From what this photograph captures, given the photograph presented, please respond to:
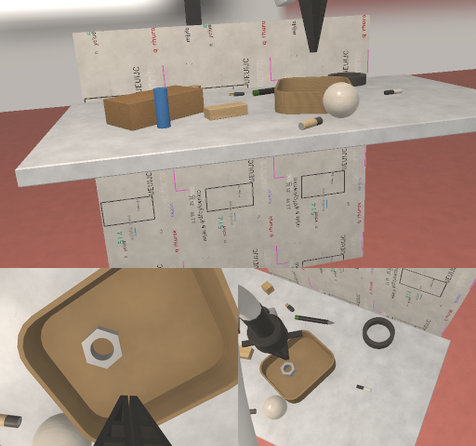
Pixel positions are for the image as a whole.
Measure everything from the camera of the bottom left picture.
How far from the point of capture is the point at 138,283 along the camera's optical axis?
194mm

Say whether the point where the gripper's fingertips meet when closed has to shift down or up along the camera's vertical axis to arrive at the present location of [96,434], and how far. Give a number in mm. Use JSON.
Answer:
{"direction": "down", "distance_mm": 60}

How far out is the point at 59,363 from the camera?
0.723 feet

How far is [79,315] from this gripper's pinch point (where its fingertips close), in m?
0.128

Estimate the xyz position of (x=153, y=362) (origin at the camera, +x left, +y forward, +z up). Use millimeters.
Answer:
(-40, 221, -7)

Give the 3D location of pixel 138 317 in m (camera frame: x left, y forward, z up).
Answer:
(-0.022, 0.205, 0.043)

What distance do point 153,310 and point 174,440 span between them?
18.2 centimetres

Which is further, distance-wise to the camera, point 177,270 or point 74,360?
point 74,360

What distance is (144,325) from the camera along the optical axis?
20.7 centimetres

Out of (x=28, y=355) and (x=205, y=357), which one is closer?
(x=28, y=355)

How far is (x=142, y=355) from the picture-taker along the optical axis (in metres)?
0.219

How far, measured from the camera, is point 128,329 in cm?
20.9

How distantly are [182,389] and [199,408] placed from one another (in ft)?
0.164

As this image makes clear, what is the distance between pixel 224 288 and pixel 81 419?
0.188 meters

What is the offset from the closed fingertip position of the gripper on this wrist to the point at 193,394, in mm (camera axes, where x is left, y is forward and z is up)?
(-75, 91, -12)

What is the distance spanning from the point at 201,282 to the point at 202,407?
15.4cm

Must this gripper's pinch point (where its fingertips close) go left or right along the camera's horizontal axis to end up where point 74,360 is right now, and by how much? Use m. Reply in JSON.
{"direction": "left", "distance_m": 0.058}

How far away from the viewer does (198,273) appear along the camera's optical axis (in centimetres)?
18.1

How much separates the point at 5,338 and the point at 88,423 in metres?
0.136

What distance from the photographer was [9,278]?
0.194 meters

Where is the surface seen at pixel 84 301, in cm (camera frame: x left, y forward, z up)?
(3.7, 19.9, 6.0)

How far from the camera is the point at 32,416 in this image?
24.6 cm

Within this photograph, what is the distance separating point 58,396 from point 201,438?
0.666 feet

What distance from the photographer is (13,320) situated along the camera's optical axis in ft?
0.680
